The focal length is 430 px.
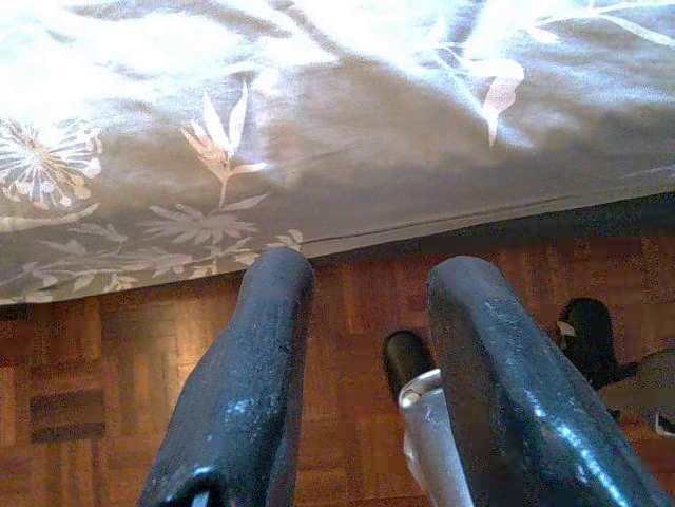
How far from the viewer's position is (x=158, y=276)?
451 millimetres

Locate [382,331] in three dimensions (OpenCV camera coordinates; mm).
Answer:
(70, 122, 670)

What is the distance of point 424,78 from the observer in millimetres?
262

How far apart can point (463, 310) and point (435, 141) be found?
21.6 centimetres

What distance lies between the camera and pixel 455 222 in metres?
0.380

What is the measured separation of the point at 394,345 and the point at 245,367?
600mm

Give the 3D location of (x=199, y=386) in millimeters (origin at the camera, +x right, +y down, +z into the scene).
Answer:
(-20, 19, 61)

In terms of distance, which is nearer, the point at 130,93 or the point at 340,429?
the point at 130,93

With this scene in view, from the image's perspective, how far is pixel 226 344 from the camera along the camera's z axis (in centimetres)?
6.6

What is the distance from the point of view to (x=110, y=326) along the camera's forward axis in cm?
70.7

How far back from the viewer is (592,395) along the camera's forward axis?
61 mm

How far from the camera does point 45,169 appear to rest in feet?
0.936

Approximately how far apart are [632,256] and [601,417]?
2.411 ft

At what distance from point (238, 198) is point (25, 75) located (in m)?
0.157

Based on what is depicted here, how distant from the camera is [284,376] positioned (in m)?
0.063

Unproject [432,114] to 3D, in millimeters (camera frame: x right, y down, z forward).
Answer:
(60, -87, 268)

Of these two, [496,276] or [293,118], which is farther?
[293,118]

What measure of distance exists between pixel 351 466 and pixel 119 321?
443mm

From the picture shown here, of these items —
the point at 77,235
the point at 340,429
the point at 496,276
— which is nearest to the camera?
the point at 496,276

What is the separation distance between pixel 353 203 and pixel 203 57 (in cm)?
14.3

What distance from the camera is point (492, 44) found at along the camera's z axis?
0.856 ft

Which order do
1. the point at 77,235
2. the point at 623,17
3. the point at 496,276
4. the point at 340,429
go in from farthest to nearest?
the point at 340,429 → the point at 77,235 → the point at 623,17 → the point at 496,276

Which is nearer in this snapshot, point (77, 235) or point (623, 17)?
point (623, 17)
